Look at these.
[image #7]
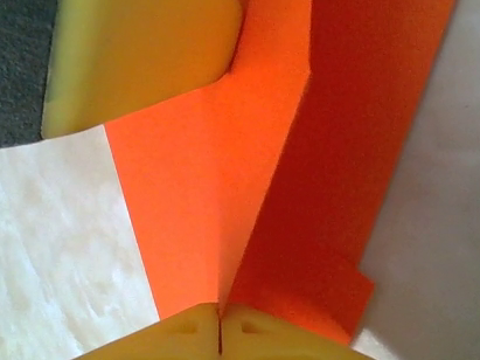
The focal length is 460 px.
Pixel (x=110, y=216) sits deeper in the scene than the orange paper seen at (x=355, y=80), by 6 cm.
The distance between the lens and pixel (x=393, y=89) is 9 cm.
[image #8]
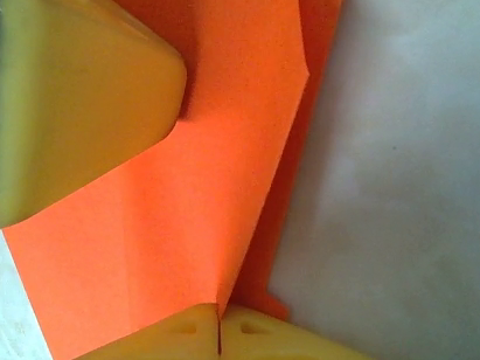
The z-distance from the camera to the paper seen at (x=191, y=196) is 9 cm.
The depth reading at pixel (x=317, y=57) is 7 cm.
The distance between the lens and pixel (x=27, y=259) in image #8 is 13 cm.
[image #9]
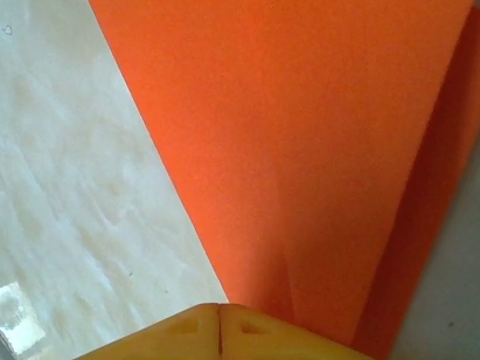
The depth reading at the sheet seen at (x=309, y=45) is 7 cm.
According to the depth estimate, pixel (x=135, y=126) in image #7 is 14 cm from the camera.
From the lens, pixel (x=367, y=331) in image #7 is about 10 cm away.
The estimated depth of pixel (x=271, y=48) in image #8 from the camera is 7 cm.
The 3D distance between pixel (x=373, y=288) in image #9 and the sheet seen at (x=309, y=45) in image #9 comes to 4 cm.
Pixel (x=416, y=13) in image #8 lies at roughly 6 cm from the camera.
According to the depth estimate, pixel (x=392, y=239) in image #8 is 7 cm from the camera.
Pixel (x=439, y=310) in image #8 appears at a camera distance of 7 cm.
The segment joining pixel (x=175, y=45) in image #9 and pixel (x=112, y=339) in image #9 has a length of 11 cm.
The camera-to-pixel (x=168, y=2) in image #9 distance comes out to 9 cm.
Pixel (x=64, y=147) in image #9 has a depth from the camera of 15 cm.
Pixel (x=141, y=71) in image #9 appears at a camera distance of 11 cm.
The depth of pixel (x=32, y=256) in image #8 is 13 cm.
